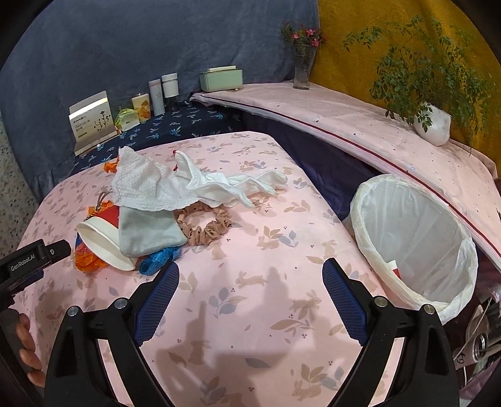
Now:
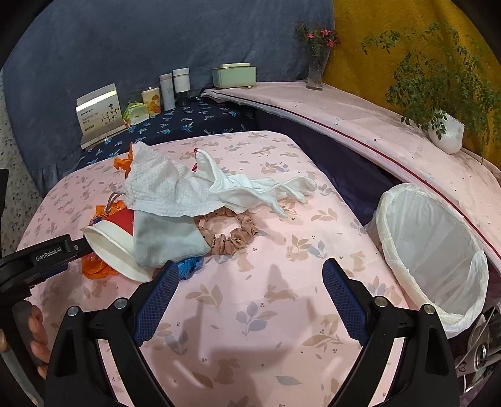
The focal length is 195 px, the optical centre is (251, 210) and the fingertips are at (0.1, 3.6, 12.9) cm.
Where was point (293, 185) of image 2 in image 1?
[264, 179]
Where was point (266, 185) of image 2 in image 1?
[240, 180]
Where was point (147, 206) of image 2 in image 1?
[130, 202]
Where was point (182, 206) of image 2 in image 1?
[161, 202]
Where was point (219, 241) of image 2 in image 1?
[195, 233]
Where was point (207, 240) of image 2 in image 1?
[184, 232]
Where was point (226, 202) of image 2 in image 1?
[202, 197]
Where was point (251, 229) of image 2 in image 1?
[224, 221]
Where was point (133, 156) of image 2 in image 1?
[119, 159]
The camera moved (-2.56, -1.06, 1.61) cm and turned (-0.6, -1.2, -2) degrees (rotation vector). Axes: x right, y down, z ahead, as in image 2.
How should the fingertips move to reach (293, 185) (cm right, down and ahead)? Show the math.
In image 1: (264, 179)
Lens distortion: small
Corrected for the turn = (264, 179) rotated by (0.6, 1.2, 2) degrees = (269, 177)
Shift in x = 269 - 293 = -24 px
Pixels from centre = 269 - 251 = 18 px
Depth = (focal length × move right - pixels from centre × move ahead) / shift = (195 × (-2.56) - 18 × 1.61) / (-24) = (-499.2 - 28.98) / (-24) = -528.18 / (-24) = 22.0 cm
Right of the camera = (x - centre x) × depth / focal length = (293 - 251) × 22.0 / 195 = 4.7 cm
Down from the camera = (y - centre y) × depth / focal length = (185 - 210) × 22.0 / 195 = -2.8 cm
Offset = (right, down, depth) - fingertips = (4.7, -2.8, 22.0) - (0.1, 3.6, 12.9) = (4.6, -6.4, 9.1) cm
Would the fingertips close on that exact spot? no
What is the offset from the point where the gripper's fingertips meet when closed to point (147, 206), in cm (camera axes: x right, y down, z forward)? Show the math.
In image 1: (130, 202)
Lens distortion: too large to triangulate
Depth by eye ≈ 15.8 cm
Right of the camera ≈ -9.4 cm
Down from the camera ≈ -0.3 cm
Offset = (right, down, depth) - fingertips = (-9.4, -0.3, 15.8) - (0.1, 3.6, 12.9) = (-9.5, -3.9, 2.9) cm
Would the fingertips close on that exact spot? no
